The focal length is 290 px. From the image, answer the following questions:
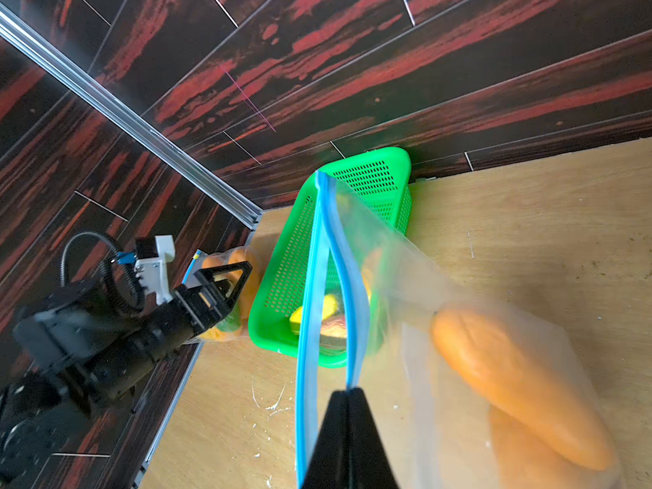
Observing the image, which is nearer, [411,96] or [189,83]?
[411,96]

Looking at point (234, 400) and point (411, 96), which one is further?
point (234, 400)

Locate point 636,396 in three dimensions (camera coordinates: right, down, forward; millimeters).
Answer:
(303, 138, 263)

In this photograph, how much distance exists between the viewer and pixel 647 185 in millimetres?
334

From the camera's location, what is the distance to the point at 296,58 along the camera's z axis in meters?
0.432

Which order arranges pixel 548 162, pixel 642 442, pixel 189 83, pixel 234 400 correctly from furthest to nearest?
pixel 234 400 > pixel 189 83 > pixel 548 162 > pixel 642 442

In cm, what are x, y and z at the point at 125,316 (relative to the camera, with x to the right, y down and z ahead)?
(-22.0, 7.4, 32.7)

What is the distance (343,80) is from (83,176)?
2.055 ft

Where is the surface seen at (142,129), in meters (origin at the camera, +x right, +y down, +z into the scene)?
(-0.454, -0.268, 0.732)

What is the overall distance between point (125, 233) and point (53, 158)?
19.3 centimetres

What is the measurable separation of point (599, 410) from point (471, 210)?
0.286m

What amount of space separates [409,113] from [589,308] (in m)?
0.343

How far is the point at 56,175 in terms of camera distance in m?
0.640

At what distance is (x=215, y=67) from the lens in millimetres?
497

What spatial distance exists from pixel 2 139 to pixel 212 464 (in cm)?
70.7

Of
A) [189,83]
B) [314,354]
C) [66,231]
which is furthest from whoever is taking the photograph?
[66,231]

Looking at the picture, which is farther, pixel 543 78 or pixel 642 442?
pixel 543 78

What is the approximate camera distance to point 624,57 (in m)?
0.298

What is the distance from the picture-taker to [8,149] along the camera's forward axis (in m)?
0.591

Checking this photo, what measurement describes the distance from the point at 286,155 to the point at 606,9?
0.527 metres

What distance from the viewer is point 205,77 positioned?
0.525 m

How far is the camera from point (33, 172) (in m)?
0.615

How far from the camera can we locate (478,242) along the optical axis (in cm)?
43.4
